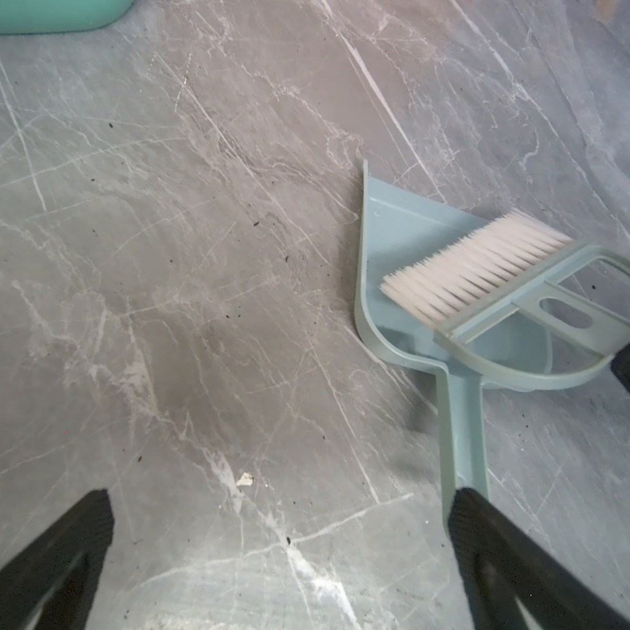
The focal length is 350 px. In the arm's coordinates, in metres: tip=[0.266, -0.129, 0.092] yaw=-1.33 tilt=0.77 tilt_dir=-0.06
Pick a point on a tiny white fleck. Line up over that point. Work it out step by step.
Tiny white fleck: pixel (244, 479)
Spot straight below the gripper: (233, 466)
Offset right in the image: about 0.005 m
Offset up in the image: about -0.006 m
Image right, in the arm's axes = (cos(yaw), sin(yaw)) = (cos(-1.33), sin(-1.33)) = (0.238, -0.971)
Image up, in the arm's axes = (-sin(yaw), cos(yaw)) = (0.971, 0.238)
Move = offset right * image right + offset up * image up = 0.005 * (0.238, -0.971) + (-0.006) * (0.971, 0.238) = (-0.005, -0.006) m
New position = tip + move = (0.266, -0.129) + (-0.005, -0.006) = (0.261, -0.135) m
Length of the move = sqrt((-0.005)^2 + (-0.006)^2) = 0.008 m
Already lined up (within 0.02 m)? 0.008 < 0.02, so yes
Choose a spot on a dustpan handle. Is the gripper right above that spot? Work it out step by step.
Dustpan handle: pixel (467, 431)
Spot straight below the gripper: (233, 466)
Offset right in the image: about 0.112 m
Offset up in the image: about 0.014 m
Image right, in the arm's axes = (cos(yaw), sin(yaw)) = (cos(-1.33), sin(-1.33)) = (0.238, -0.971)
Image up, in the arm's axes = (-sin(yaw), cos(yaw)) = (0.971, 0.238)
Move = offset right * image right + offset up * image up = 0.112 * (0.238, -0.971) + 0.014 * (0.971, 0.238) = (0.040, -0.105) m
New position = tip + move = (0.266, -0.129) + (0.040, -0.105) = (0.306, -0.234) m
Length of the move = sqrt(0.040^2 + (-0.105)^2) = 0.112 m
Lined up (within 0.02 m)? 0.112 >= 0.02, so no
